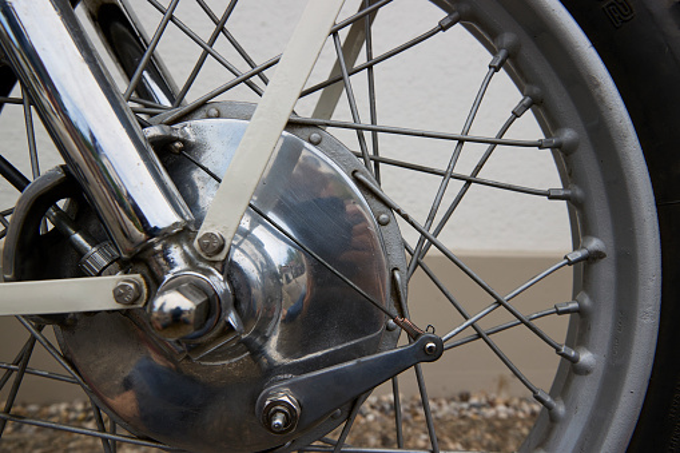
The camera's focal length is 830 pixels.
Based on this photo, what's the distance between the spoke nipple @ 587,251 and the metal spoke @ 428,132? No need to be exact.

11cm.

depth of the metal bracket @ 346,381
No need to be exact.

41cm.

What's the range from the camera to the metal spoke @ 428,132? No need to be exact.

44cm.

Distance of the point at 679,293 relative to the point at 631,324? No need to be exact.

3cm.

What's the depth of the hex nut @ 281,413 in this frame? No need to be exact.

41cm.

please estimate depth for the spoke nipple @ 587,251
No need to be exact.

45cm.

